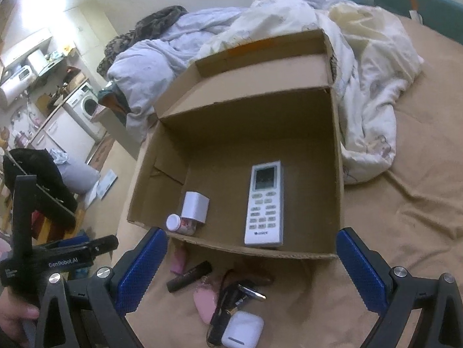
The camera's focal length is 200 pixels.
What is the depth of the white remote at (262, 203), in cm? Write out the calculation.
True size ~ 4.7 cm
Endpoints: (247, 203), (283, 203)
Size in pixels = 283 - 247 = 36 px
Depth = focal length * true size / size in pixels = 200 * 4.7 / 36 = 26.1 cm
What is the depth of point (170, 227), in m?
0.282
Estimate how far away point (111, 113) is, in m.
0.781
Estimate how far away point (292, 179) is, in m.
0.290
